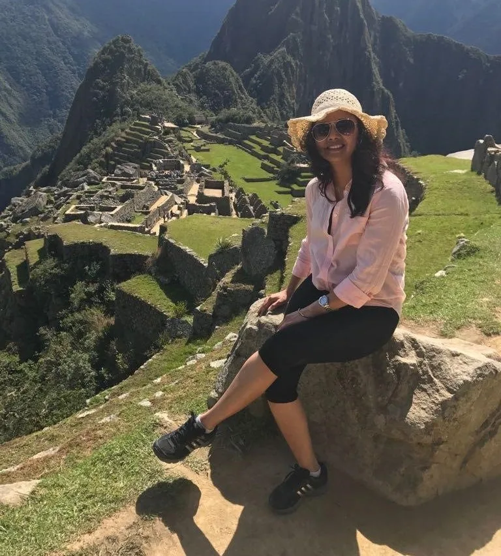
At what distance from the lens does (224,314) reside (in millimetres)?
9297

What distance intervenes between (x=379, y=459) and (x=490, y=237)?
6486 millimetres

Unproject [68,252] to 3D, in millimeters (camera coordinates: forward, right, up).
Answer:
(15945, -6152, 847)

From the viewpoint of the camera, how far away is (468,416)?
3.25 meters

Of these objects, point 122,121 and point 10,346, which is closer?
point 10,346

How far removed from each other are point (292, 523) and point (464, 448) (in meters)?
1.34

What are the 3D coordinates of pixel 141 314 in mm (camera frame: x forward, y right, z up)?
(11734, -2697, -915)

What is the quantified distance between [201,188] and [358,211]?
106ft

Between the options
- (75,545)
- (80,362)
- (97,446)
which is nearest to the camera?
(75,545)

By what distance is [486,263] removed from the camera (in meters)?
7.13

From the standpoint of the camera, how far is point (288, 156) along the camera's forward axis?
52.9 m

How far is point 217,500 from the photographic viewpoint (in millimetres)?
3279

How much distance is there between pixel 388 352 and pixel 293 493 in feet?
3.86

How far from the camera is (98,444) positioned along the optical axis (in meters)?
4.27

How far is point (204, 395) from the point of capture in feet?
15.4

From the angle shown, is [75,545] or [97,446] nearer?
[75,545]

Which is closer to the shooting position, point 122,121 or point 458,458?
point 458,458

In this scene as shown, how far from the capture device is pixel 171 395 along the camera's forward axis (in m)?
5.25

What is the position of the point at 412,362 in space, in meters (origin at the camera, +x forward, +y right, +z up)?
(3.32, 1.14, -0.59)

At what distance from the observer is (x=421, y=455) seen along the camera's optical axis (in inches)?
130

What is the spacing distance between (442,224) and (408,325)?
5961 millimetres

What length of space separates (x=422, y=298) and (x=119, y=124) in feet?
246

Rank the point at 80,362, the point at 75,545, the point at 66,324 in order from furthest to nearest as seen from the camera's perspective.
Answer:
the point at 66,324, the point at 80,362, the point at 75,545
